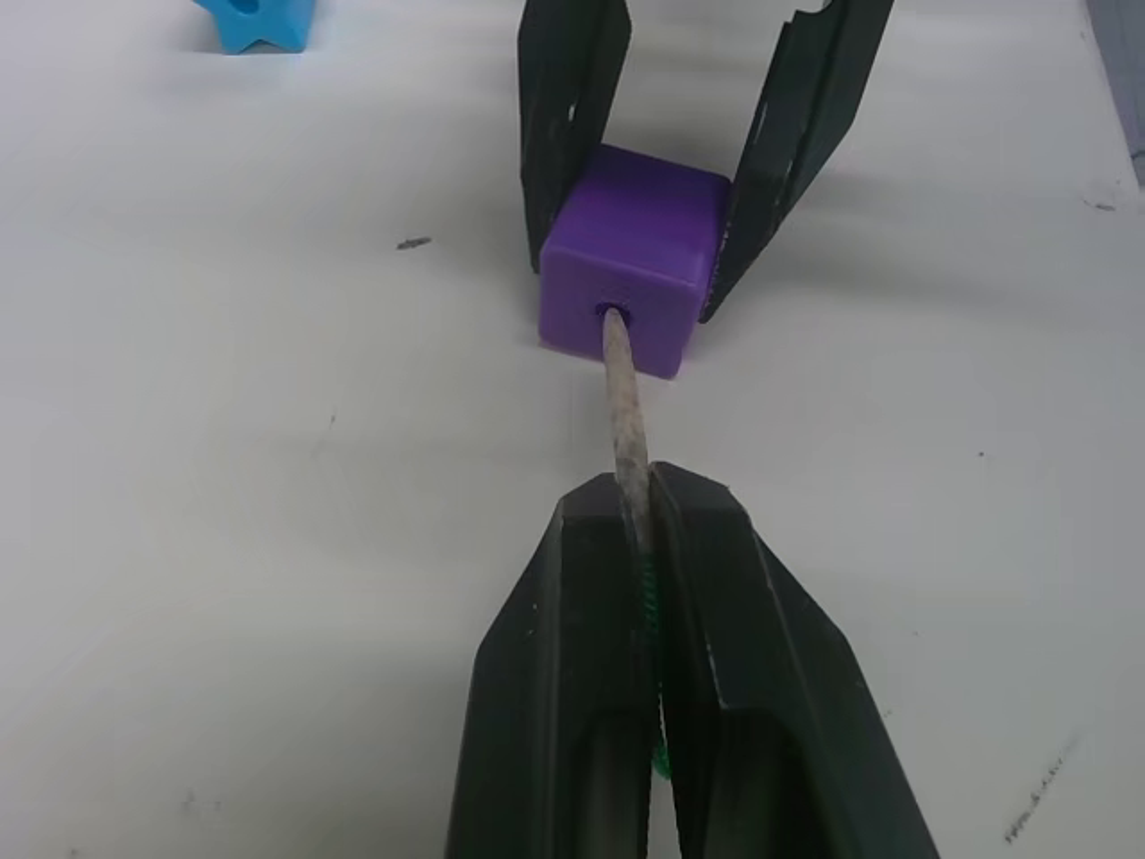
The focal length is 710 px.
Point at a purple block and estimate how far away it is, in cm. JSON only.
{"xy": [634, 260], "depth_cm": 12.2}
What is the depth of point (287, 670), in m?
0.112
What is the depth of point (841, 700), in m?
0.061
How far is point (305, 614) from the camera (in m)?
0.116
